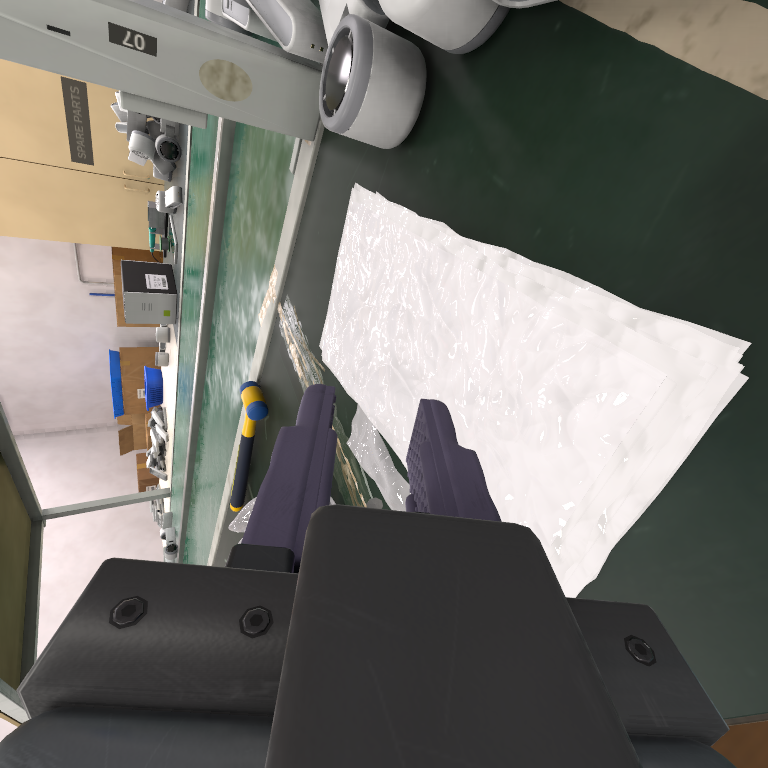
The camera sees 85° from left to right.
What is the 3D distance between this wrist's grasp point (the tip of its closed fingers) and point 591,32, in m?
0.178

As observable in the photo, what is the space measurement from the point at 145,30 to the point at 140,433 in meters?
4.328

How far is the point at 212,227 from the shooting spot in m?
0.746

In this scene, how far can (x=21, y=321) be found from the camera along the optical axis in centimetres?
321.9

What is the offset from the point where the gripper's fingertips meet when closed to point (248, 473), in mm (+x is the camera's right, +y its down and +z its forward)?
(-215, 130, 512)

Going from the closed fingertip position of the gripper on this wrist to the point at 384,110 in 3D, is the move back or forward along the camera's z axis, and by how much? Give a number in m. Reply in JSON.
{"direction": "forward", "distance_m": 0.083}

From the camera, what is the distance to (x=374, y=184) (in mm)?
306

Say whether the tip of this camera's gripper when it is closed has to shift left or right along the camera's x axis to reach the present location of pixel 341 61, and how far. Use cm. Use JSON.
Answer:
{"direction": "left", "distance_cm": 2.0}

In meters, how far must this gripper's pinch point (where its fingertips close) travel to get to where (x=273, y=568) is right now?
0.084

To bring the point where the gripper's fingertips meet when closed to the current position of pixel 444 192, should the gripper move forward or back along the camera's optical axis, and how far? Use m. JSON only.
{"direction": "forward", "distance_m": 0.085}

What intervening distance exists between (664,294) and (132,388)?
4.016 meters

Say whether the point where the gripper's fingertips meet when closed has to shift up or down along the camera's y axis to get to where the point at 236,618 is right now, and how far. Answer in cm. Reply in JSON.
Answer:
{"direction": "down", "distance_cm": 1.9}

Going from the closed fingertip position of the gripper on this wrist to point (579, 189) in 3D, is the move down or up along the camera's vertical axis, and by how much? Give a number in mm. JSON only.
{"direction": "up", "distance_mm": 96}

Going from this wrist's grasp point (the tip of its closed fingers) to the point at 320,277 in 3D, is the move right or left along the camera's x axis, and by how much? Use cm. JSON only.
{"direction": "left", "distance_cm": 5.7}

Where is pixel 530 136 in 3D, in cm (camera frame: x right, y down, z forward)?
(6.8, -11.4, 19.1)

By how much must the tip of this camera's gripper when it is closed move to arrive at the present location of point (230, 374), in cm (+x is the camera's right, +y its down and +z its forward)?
(-28.3, -3.3, 61.7)

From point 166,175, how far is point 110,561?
57.75 inches

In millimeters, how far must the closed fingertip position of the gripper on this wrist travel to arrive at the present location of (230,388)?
686

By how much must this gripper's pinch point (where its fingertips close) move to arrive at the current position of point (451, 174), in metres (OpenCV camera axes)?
(0.043, -0.135, 0.079)

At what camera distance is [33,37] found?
0.262 meters
